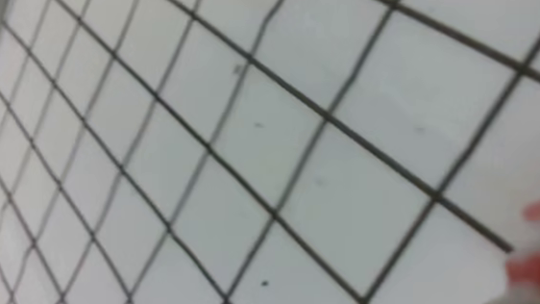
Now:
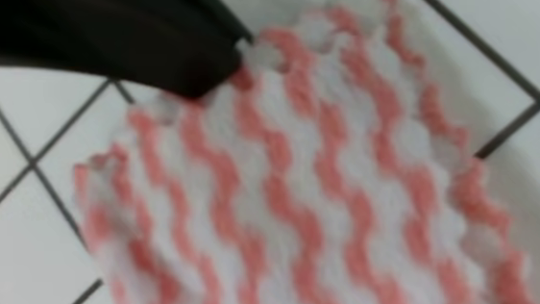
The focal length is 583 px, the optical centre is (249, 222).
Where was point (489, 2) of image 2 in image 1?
out of view
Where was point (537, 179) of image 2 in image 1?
out of view
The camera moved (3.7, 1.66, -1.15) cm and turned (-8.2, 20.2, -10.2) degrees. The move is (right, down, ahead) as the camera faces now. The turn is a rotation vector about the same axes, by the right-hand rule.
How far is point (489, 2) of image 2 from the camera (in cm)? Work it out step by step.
Match in image 1: out of view, so can't triangulate
Estimated depth ≈ 14.6 cm
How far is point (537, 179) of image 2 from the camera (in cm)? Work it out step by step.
Match in image 1: out of view, so can't triangulate
Estimated depth ≈ 13.5 cm
